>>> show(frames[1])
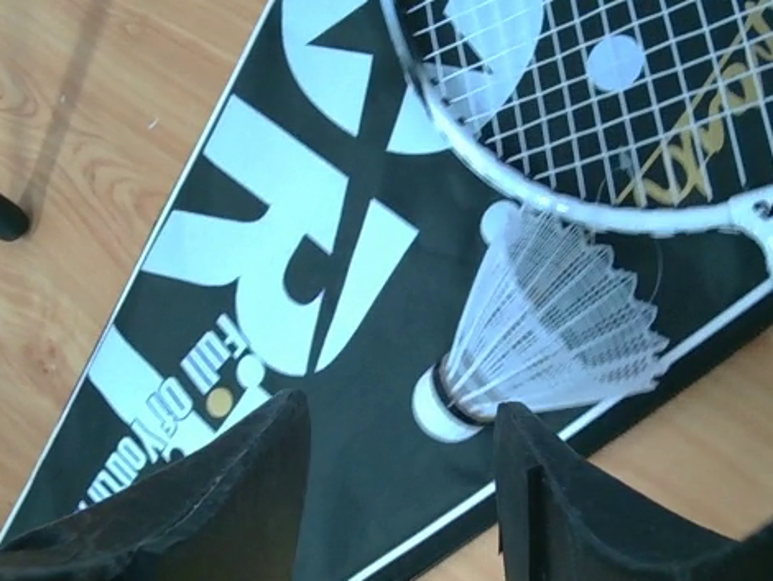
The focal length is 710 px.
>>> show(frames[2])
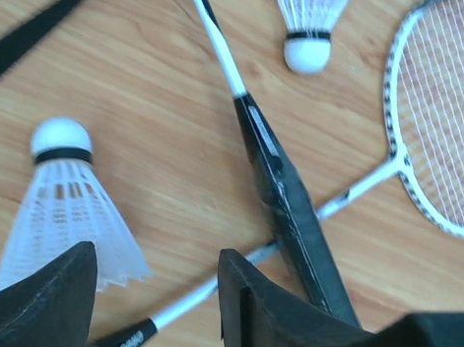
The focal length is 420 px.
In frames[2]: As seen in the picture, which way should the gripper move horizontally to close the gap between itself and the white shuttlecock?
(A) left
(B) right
(A) left
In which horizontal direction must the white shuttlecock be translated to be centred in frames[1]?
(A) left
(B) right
(A) left
